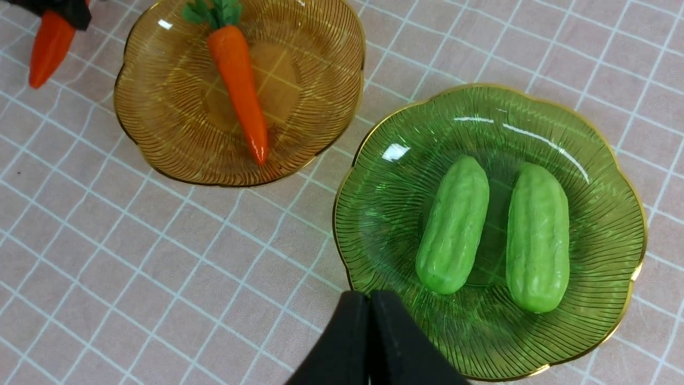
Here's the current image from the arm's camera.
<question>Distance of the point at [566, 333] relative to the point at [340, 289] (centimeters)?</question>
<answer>18.8</answer>
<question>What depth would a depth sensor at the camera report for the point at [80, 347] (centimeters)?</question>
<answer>44.4</answer>
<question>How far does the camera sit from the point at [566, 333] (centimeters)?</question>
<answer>38.5</answer>
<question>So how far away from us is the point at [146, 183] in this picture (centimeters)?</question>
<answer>48.6</answer>
